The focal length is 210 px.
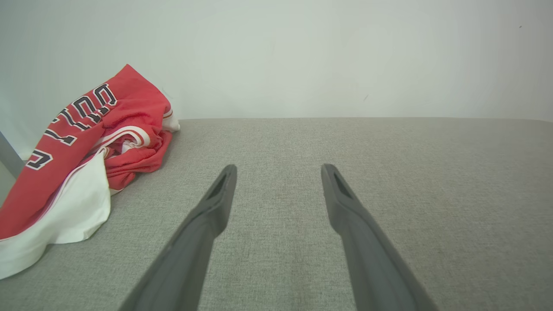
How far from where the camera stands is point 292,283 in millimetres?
174

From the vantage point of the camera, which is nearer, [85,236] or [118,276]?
[118,276]

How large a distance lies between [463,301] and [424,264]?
0.120 ft

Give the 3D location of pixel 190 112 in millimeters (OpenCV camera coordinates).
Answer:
(-258, -159, 634)

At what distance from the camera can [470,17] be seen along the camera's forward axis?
48.6 centimetres

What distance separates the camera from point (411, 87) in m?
0.58

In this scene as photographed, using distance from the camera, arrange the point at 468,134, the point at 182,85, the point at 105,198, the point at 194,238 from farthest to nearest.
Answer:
the point at 182,85 → the point at 468,134 → the point at 105,198 → the point at 194,238

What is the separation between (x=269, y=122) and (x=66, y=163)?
0.31 meters

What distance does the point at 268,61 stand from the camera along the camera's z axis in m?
0.56

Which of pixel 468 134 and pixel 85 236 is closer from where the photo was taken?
pixel 85 236

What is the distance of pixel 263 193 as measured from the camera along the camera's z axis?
0.25 meters

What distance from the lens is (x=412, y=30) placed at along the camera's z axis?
50.8 cm

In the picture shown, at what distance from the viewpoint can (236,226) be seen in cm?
21.6

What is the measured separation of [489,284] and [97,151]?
0.43m

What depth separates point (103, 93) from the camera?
0.31 meters

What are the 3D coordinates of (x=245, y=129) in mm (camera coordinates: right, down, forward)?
(-57, -66, 398)

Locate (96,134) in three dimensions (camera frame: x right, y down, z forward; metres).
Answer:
(-0.242, -0.040, 0.274)

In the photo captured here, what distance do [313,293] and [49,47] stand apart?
34.47 inches

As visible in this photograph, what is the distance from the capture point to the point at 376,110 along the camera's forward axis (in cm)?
61.8

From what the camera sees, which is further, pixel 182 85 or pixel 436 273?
pixel 182 85

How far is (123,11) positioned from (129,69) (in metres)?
0.29

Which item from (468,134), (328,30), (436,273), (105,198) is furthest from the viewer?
(328,30)

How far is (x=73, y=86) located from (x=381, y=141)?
0.84m
